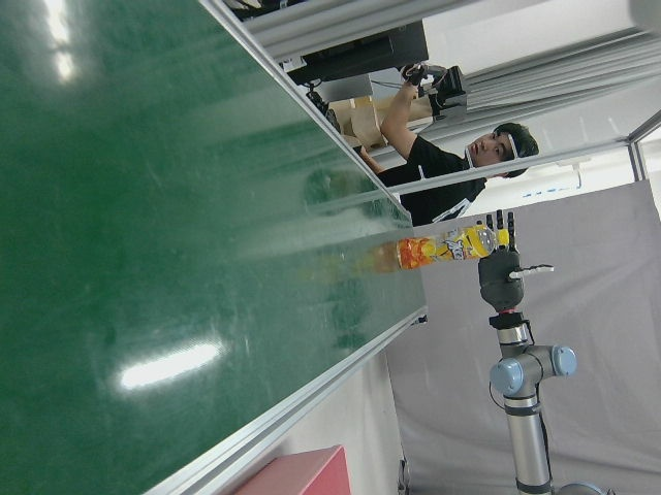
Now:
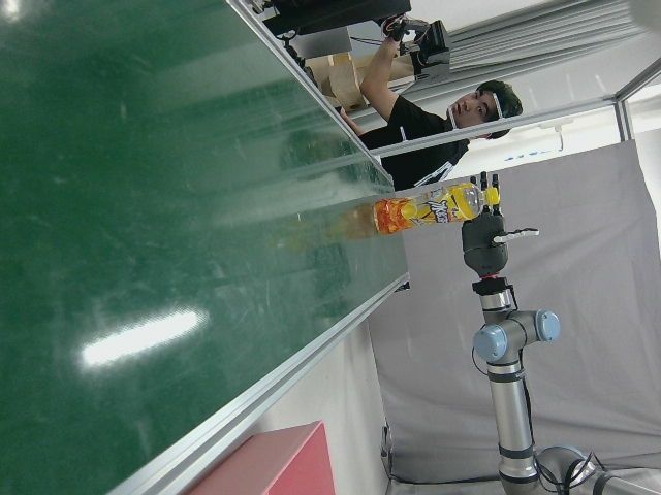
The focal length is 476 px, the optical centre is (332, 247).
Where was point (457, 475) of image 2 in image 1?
out of view
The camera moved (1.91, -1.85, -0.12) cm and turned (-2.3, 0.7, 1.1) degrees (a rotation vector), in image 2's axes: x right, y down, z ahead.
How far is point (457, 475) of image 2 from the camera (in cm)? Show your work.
In image 1: out of view, so can't triangulate
Depth by eye: about 156.7 cm
